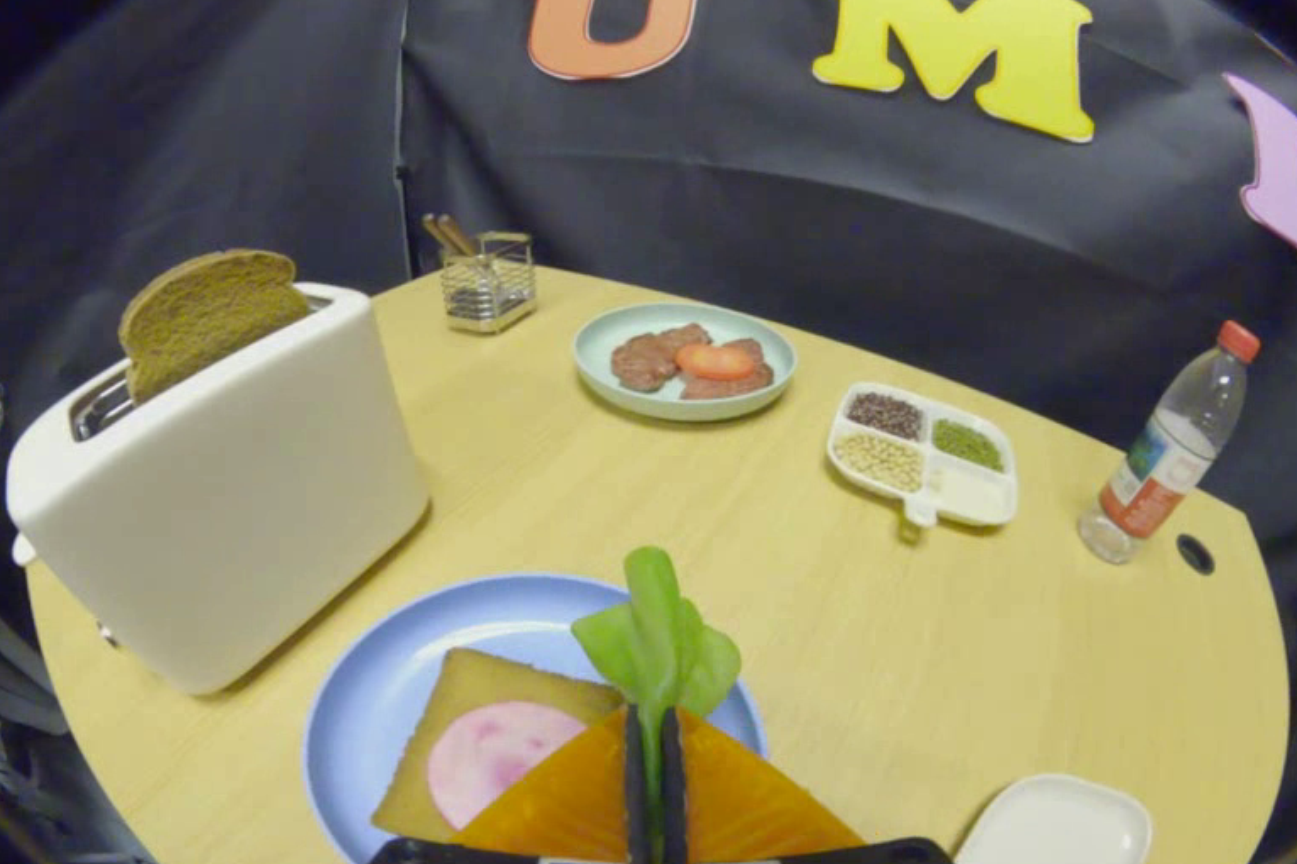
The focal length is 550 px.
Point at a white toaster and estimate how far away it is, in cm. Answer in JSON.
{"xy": [210, 500], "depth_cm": 16.8}
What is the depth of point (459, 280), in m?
0.497
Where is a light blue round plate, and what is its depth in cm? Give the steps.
Position in the image: (639, 319)
Edges: (576, 361), (794, 361)
Size in the image = 794 − 576 = 218 px
Actual size ≈ 20.2 cm
Depth = focal length × actual size ÷ size in the image = 550 × 20.2 ÷ 218 = 51.0 cm
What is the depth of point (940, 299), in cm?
58.6
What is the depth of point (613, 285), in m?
0.669
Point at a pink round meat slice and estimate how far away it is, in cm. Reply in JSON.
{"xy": [503, 737], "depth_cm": 18.7}
